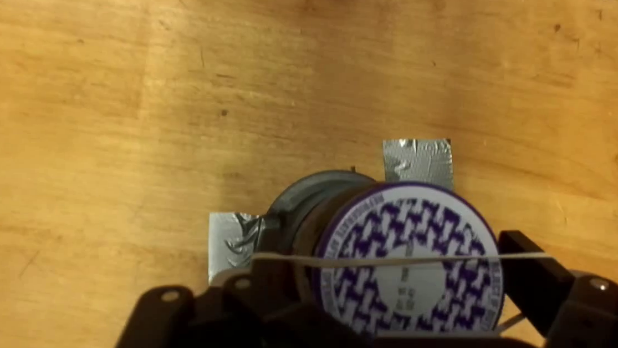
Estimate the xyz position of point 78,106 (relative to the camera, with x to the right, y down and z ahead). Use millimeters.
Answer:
(-143, -42, 256)

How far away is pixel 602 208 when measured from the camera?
0.939 feet

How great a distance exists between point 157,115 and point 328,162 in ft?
0.37

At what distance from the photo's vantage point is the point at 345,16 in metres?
0.28

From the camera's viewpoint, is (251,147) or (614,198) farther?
(614,198)

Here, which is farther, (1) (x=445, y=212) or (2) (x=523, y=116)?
(2) (x=523, y=116)

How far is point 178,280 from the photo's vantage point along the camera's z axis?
253 millimetres

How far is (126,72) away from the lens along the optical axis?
0.854 ft

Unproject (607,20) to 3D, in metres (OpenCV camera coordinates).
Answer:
(0.218, -0.112, 0.298)

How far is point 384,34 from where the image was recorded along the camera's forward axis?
0.918ft

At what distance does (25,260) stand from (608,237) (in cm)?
38.5

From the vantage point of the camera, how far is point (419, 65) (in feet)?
0.92

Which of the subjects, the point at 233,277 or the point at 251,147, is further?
the point at 251,147

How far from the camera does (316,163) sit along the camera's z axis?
0.27 metres

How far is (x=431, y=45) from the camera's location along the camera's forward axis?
0.28 meters

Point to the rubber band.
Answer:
[401,261]

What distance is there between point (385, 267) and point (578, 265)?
0.757 feet

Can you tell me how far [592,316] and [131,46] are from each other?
27.1cm
